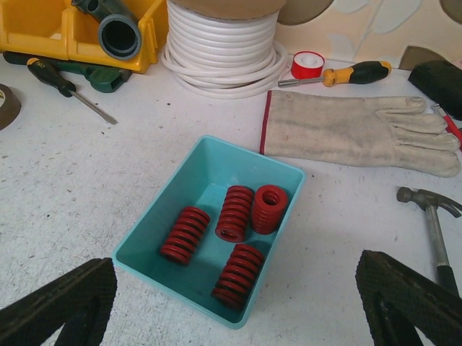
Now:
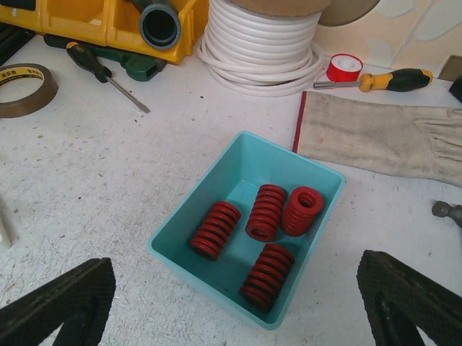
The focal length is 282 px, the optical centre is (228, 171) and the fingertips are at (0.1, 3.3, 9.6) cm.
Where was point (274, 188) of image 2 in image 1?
[242, 189]
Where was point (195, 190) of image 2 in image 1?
[159, 198]
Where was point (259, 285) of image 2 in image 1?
[230, 286]
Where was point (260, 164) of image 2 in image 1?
[226, 166]
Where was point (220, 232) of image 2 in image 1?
[189, 237]
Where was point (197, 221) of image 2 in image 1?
[166, 228]
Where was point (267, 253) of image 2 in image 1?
[237, 253]
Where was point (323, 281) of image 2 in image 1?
[295, 275]
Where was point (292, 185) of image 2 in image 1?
[258, 184]
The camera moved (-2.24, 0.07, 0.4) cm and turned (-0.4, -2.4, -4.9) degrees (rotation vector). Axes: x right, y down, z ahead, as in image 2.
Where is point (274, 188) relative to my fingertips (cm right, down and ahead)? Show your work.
Same point in image 1: (242, 189)
Lens distortion: small
With the camera's turn undone = (242, 189) rotated by (0.4, 2.4, 4.9) degrees = (252, 189)
Disparity in x = 252 − 274 = -22 px
Pixels from centre = 252 − 228 = 24 px
Depth = (focal length × move right − pixels from centre × move ahead) ÷ disparity = (282 × (-2.24) − 24 × 0.4) ÷ (-22) = (-631.68 − 9.6) ÷ (-22) = -641.28 ÷ (-22) = 29.1 cm
Right of the camera = (x − centre x) × depth ÷ focal length = (274 − 228) × 29.1 ÷ 282 = 4.7 cm
Down from the camera = (y − centre y) × depth ÷ focal length = (188 − 171) × 29.1 ÷ 282 = 1.8 cm
Offset = (right, down, depth) − fingertips = (4.7, 1.8, 29.1) − (0.1, 3.3, 9.6) = (4.6, -1.5, 19.5) cm
Between the fingers? no
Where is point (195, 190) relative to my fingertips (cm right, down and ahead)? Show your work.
Same point in image 1: (159, 198)
Lens distortion: small
With the camera's turn undone = (159, 198) rotated by (0.4, 2.4, 4.9) degrees = (169, 190)
Disparity in x = 169 − 195 = -26 px
Pixels from centre = 169 − 228 = -59 px
Depth = (focal length × move right − pixels from centre × move ahead) ÷ disparity = (282 × (-2.24) − (-59) × 0.4) ÷ (-26) = (-631.68 − (-23.6)) ÷ (-26) = -608.08 ÷ (-26) = 23.4 cm
Right of the camera = (x − centre x) × depth ÷ focal length = (195 − 228) × 23.4 ÷ 282 = -2.7 cm
Down from the camera = (y − centre y) × depth ÷ focal length = (190 − 171) × 23.4 ÷ 282 = 1.6 cm
Offset = (right, down, depth) − fingertips = (-2.7, 1.6, 23.4) − (0.1, 3.3, 9.6) = (-2.8, -1.7, 13.8) cm
Between the fingers? no
